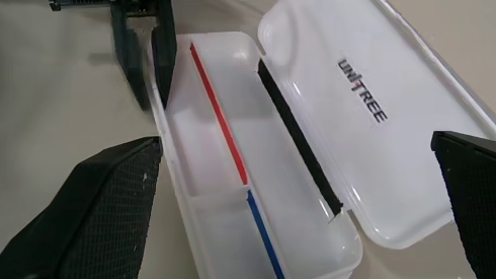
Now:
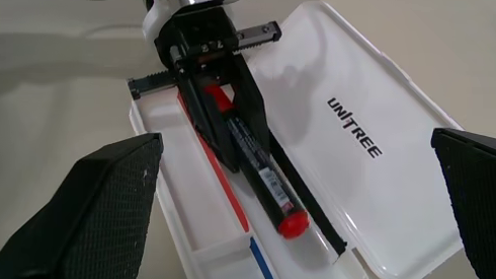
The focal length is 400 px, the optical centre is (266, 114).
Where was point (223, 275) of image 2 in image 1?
[218, 223]
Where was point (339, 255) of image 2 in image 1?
[335, 215]
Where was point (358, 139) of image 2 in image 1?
[365, 102]
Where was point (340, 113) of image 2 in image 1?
[350, 75]
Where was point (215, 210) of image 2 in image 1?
[217, 162]
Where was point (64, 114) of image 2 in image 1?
[80, 60]
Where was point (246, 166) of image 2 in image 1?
moved
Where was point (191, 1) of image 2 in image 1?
moved
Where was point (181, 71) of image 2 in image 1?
moved
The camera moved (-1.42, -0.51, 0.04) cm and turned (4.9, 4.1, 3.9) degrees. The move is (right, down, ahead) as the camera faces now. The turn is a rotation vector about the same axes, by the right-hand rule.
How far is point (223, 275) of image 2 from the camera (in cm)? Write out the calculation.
Same point in image 1: (218, 223)
Lens distortion: small
With the camera's turn undone = (218, 223) rotated by (-4.9, -4.1, -3.9) degrees = (196, 266)
Disparity in x = 196 - 223 = -27 px
Pixels from centre = 196 - 266 = -70 px
Depth = (focal length * move right - pixels from centre * move ahead) / disparity = (400 * (-1.42) - (-70) * 0.04) / (-27) = (-568 - (-2.8)) / (-27) = -565.2 / (-27) = 20.9 cm
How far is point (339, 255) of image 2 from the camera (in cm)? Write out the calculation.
Same point in image 1: (335, 215)
Lens distortion: small
With the camera's turn undone = (335, 215) rotated by (-4.9, -4.1, -3.9) degrees = (315, 247)
Disparity in x = 315 - 339 = -24 px
Pixels from centre = 315 - 266 = 49 px
Depth = (focal length * move right - pixels from centre * move ahead) / disparity = (400 * (-1.42) - 49 * 0.04) / (-24) = (-568 - 1.96) / (-24) = -569.96 / (-24) = 23.7 cm
